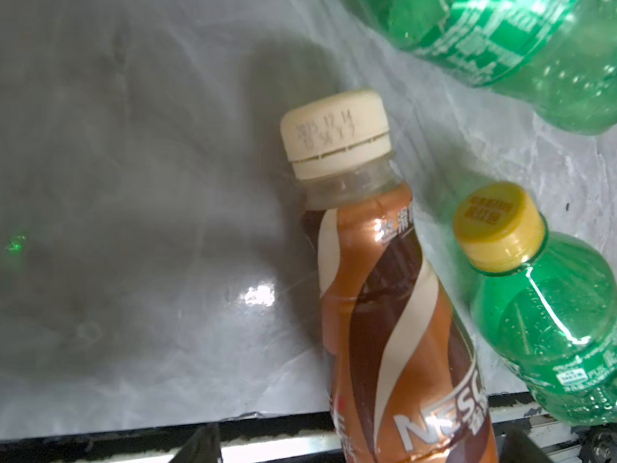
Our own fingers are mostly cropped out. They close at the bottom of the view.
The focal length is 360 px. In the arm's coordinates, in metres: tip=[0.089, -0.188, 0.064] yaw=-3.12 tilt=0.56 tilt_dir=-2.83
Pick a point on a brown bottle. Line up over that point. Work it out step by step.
Brown bottle: at (401, 349)
Where the gripper would land: (318, 405)
Offset right in the image ≈ 0.017 m
Offset up in the image ≈ 0.023 m
Image right, in the arm's axes = (cos(yaw), sin(yaw)) = (cos(-3.12), sin(-3.12)) = (-1.000, -0.022)
Image up, in the arm's axes = (-sin(yaw), cos(yaw)) = (0.022, -1.000)
Move = offset right × image right + offset up × image up = 0.017 × (-1.000, -0.022) + 0.023 × (0.022, -1.000) = (-0.016, -0.023) m
Goal = tip + move = (0.089, -0.188) + (-0.016, -0.023) = (0.073, -0.211) m
Length of the move = √((-0.016)² + (-0.023)²) = 0.028 m
Lined up before the move (within 0.02 m)? 0.028 ≥ 0.02, so no
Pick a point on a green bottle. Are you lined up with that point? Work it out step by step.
Green bottle: at (551, 320)
Where the gripper would land: (318, 405)
Offset right in the image ≈ 0.099 m
Offset up in the image ≈ 0.006 m
Image right, in the arm's axes = (cos(yaw), sin(yaw)) = (cos(-3.12), sin(-3.12)) = (-1.000, -0.022)
Image up, in the arm's axes = (-sin(yaw), cos(yaw)) = (0.022, -1.000)
Move = offset right × image right + offset up × image up = 0.099 × (-1.000, -0.022) + 0.006 × (0.022, -1.000) = (-0.099, -0.008) m
Goal = tip + move = (0.089, -0.188) + (-0.099, -0.008) = (-0.010, -0.196) m
Length of the move = √((-0.099)² + (-0.008)²) = 0.099 m
Lined up (within 0.02 m)? 0.099 ≥ 0.02, so no
